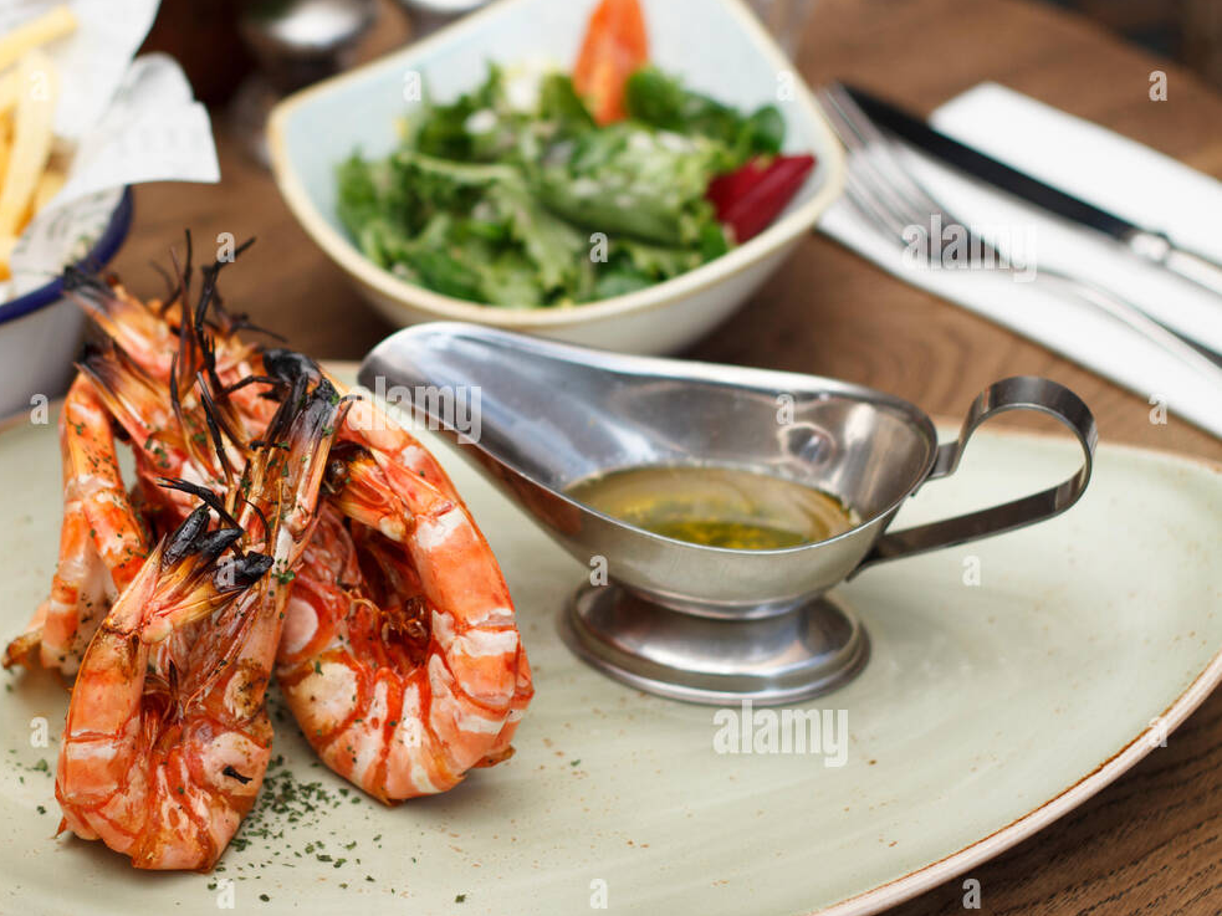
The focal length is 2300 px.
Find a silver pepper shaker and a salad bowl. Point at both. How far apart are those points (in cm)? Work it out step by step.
Silver pepper shaker: pixel (296, 39), depth ≈ 67.4 cm
Salad bowl: pixel (541, 39), depth ≈ 69.0 cm
Gap in the image plane ≈ 7.3 cm
Depth gap = 69.0 − 67.4 = 1.6 cm
Distance = √(gap in the image plane² + depth gap²) = √(7.3² + 1.6²) = 7.5 cm
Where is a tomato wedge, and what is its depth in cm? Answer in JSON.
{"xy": [612, 50], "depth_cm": 68.2}
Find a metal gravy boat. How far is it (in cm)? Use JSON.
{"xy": [727, 428], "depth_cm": 54.5}
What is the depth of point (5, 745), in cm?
50.2
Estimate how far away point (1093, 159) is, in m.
0.69
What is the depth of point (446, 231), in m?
0.62
